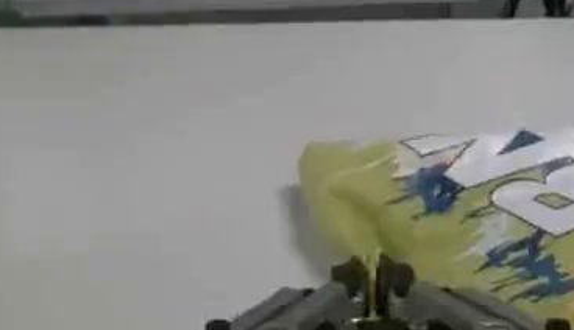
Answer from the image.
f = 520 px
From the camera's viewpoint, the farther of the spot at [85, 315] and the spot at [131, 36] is the spot at [131, 36].
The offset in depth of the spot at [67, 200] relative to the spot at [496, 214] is 5.2 cm.
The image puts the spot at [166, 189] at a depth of 29.9 cm.
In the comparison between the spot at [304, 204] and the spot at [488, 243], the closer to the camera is the spot at [488, 243].
